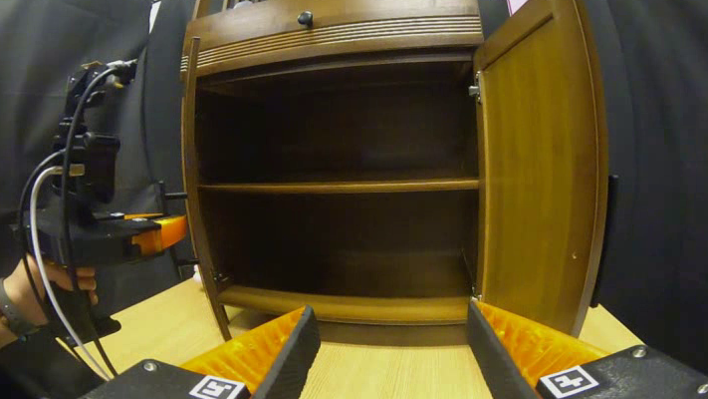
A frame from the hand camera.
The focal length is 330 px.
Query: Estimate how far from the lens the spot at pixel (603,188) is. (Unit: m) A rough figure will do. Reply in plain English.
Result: From the viewpoint of this photo, the spot at pixel (603,188) is 0.18 meters away.
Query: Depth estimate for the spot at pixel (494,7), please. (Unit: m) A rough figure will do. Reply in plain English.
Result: From where the picture was taken, the spot at pixel (494,7) is about 0.82 meters away.
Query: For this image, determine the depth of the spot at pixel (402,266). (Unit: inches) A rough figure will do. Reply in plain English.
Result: The spot at pixel (402,266) lies at roughly 34 inches from the camera.
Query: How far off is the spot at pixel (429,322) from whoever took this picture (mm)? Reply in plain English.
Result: Seen from the camera, the spot at pixel (429,322) lies at a depth of 571 millimeters.
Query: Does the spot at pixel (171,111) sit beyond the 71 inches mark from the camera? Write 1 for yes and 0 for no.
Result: 0
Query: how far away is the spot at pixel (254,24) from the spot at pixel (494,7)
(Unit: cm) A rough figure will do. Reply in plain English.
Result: The spot at pixel (494,7) and the spot at pixel (254,24) are 83 centimeters apart.
